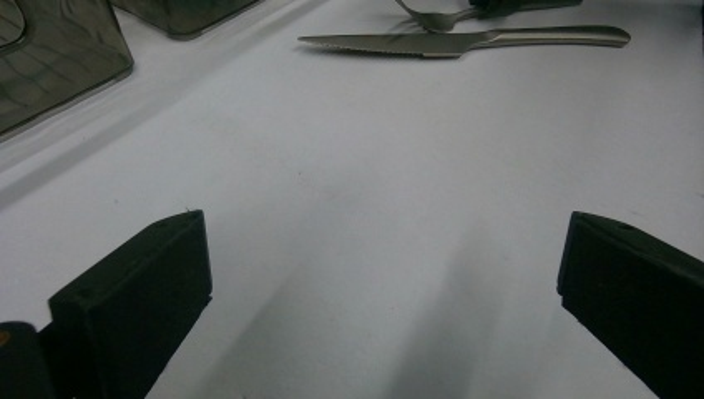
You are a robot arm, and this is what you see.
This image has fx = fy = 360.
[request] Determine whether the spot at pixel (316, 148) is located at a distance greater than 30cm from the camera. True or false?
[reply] false
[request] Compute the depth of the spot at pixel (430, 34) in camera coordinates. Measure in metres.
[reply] roughly 0.224m
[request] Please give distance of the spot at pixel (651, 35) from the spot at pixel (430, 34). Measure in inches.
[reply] roughly 7.1in
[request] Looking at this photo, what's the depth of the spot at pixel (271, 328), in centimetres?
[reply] roughly 11.5cm
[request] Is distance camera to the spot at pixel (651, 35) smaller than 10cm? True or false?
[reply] false
